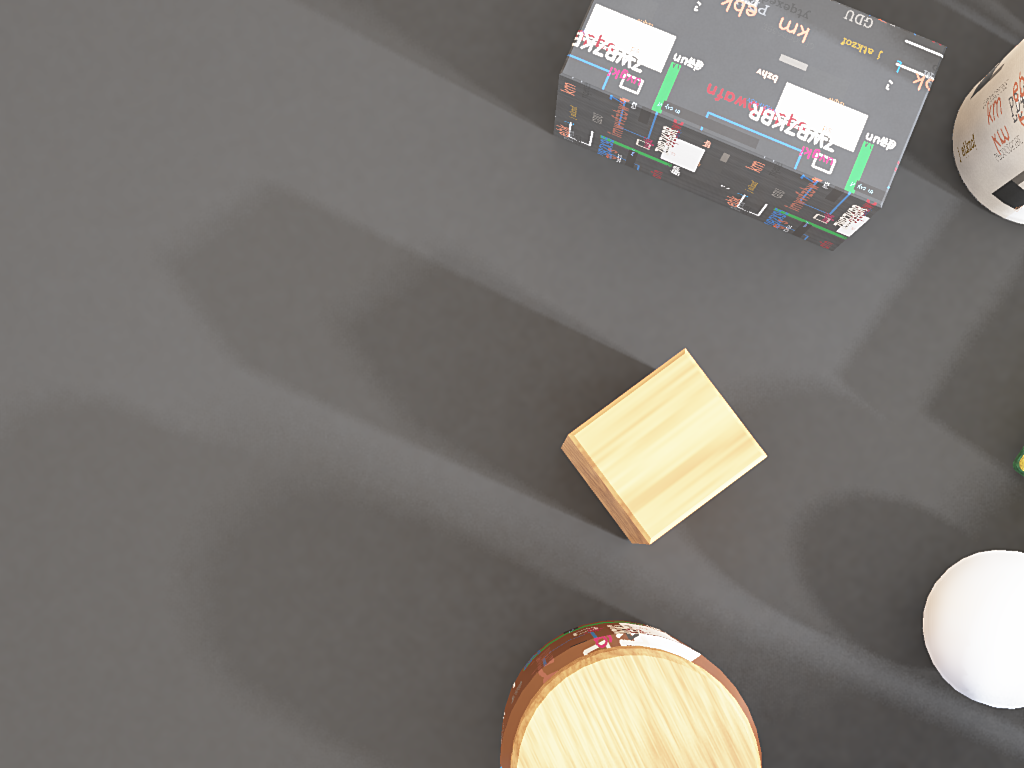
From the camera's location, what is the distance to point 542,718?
434 millimetres

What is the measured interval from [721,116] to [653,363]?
0.108 m

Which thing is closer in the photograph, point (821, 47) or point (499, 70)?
point (821, 47)

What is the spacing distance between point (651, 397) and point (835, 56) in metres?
0.136

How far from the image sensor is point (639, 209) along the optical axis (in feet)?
1.802

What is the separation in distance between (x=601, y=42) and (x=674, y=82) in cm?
2.9

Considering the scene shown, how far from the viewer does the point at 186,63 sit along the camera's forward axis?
55.6cm

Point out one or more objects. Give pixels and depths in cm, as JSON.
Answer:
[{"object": "block", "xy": [662, 449], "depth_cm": 46.5}]

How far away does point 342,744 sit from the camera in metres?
0.527

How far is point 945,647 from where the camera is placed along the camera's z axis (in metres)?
0.491

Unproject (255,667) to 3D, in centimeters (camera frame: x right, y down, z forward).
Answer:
(-9.9, 10.9, 53.0)

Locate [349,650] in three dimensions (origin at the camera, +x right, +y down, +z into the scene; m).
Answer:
(-0.063, 0.103, 0.531)

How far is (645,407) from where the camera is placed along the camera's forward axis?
46.7 cm

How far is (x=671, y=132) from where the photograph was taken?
1.605ft

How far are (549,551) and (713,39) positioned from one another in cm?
20.1

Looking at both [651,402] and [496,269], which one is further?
[496,269]

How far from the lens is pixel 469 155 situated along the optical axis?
0.552 metres
